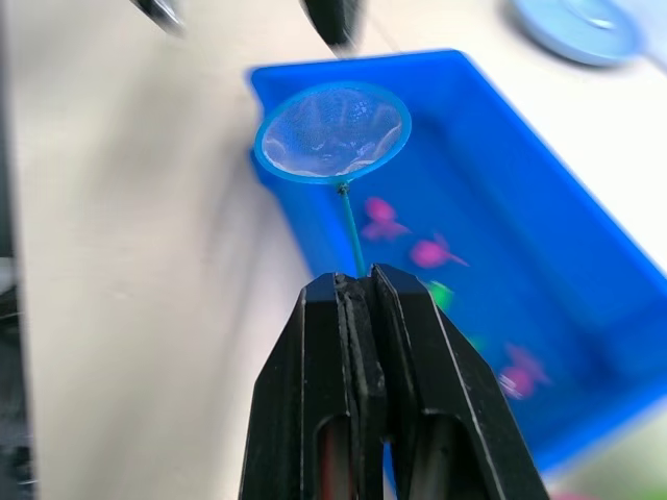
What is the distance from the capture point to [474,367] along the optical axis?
0.205ft

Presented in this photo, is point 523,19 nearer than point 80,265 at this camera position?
No

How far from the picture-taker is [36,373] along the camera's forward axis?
22.0 cm

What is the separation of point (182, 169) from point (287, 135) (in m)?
0.141

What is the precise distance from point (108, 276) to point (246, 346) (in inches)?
3.96

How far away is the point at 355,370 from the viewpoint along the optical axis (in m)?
0.063

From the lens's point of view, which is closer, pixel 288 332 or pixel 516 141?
pixel 288 332

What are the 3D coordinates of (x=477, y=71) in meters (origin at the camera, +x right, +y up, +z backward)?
(0.112, 0.136, -0.315)

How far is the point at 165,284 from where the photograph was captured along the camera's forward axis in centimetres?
26.5

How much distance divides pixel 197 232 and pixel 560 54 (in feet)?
1.681

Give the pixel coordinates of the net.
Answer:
(334, 133)

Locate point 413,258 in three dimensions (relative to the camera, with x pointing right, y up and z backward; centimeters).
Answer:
(5.5, -0.8, -28.3)

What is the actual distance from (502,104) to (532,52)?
281 mm

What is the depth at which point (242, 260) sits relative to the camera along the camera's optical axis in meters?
0.281

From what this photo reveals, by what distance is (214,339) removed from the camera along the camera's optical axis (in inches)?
9.96

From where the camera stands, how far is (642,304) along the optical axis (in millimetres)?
250

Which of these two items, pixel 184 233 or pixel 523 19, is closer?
pixel 184 233

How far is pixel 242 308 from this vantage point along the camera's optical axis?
265mm
